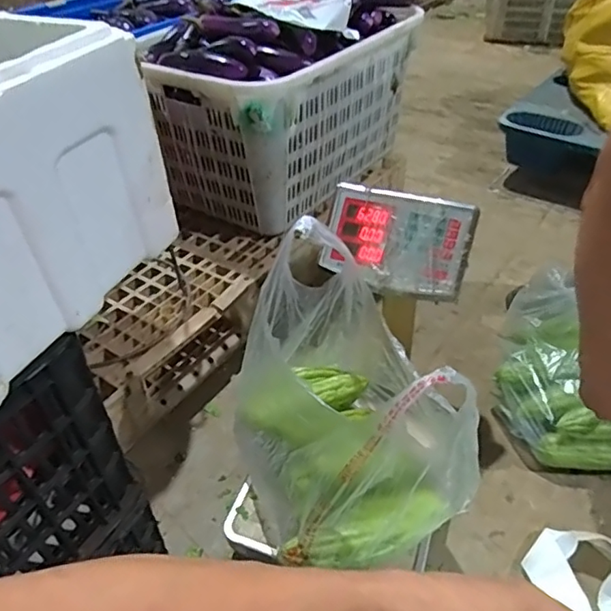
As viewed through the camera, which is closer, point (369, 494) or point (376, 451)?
point (376, 451)

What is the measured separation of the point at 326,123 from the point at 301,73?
17.4 cm

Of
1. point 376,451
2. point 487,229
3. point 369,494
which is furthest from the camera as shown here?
point 487,229

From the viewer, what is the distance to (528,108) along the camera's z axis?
166.1cm

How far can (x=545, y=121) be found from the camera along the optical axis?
5.371 ft

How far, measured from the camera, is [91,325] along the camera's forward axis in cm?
102.7

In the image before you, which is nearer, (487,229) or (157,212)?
(157,212)

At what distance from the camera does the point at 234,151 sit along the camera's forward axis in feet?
3.735

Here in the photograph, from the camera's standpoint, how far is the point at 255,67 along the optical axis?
107.2 cm

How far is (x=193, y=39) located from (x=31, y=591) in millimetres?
1172

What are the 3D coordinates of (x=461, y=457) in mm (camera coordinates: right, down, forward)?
(178, 174, 612)

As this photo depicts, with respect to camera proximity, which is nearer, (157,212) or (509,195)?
(157,212)

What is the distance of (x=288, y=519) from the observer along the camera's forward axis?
0.703 meters

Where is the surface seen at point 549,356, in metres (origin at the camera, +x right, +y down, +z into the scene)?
(0.421, 0.088, 0.931)

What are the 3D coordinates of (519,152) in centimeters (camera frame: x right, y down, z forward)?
(65.7, -47.0, 166.5)

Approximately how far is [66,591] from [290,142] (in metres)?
0.977

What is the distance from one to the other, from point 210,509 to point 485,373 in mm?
606

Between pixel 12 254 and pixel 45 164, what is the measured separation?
71 millimetres

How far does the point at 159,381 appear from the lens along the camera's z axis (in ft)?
3.572

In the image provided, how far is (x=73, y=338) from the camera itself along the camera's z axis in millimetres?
479

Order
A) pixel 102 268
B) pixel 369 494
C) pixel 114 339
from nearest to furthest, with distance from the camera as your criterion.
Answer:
1. pixel 102 268
2. pixel 369 494
3. pixel 114 339

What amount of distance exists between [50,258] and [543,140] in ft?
5.176

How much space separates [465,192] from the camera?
173.0 cm
